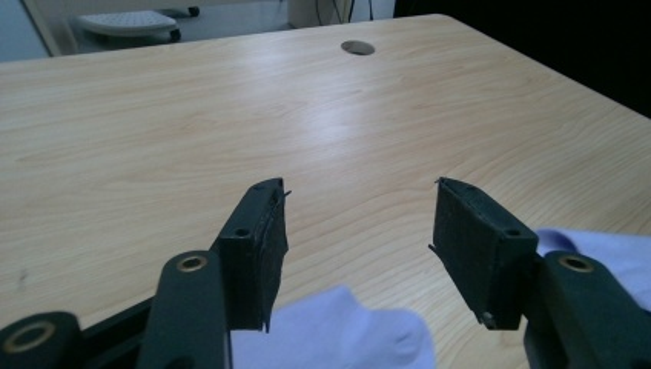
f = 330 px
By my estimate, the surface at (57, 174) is 258 mm from the camera.
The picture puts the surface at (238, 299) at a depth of 74 mm.
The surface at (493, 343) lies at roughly 199 mm from the camera.
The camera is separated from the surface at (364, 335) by 190 mm.
